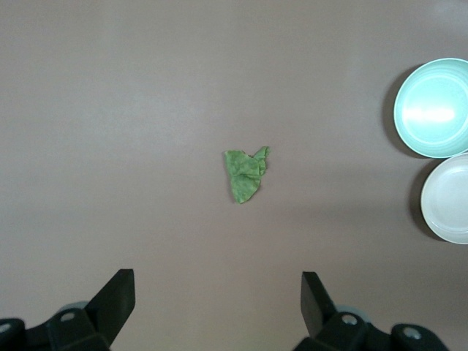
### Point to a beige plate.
<450, 201>

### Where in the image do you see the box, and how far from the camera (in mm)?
Not in view

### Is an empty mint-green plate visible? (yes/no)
Yes

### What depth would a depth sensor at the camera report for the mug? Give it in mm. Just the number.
No mug in view

